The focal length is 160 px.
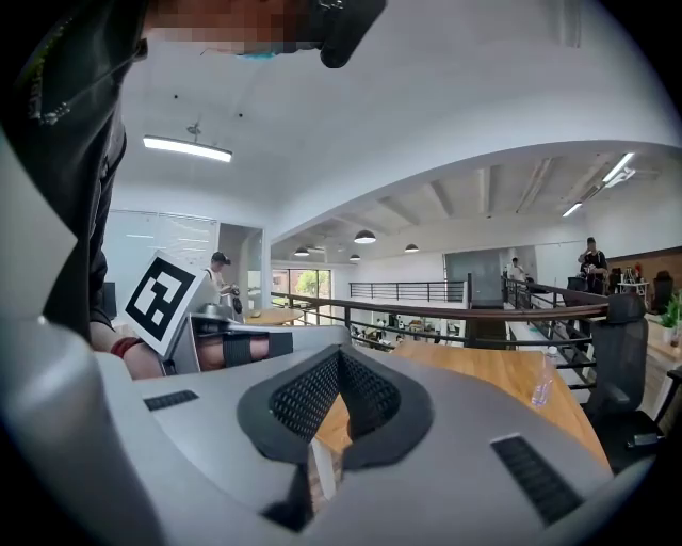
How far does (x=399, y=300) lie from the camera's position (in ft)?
22.602

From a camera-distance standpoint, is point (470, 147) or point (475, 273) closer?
point (470, 147)

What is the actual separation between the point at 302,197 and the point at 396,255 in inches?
216.80

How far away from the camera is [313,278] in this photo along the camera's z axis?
7258 millimetres

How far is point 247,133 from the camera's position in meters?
1.955

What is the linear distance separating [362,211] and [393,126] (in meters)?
4.039

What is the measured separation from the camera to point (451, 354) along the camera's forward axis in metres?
0.845

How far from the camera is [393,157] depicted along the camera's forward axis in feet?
4.450

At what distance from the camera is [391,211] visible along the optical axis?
17.556 ft

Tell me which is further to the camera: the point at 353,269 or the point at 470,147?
the point at 353,269

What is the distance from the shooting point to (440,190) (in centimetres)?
390.9

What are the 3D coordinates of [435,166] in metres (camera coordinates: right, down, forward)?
(0.756, -0.846, 1.076)

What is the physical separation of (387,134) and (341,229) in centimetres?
532.7

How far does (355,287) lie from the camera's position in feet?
26.864

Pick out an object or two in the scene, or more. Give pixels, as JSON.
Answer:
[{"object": "clear bottle", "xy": [540, 387]}]

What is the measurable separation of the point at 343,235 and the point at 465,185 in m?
4.911

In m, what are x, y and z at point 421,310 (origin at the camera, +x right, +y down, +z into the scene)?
(0.662, 0.341, 1.256)

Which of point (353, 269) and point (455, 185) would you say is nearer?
point (455, 185)
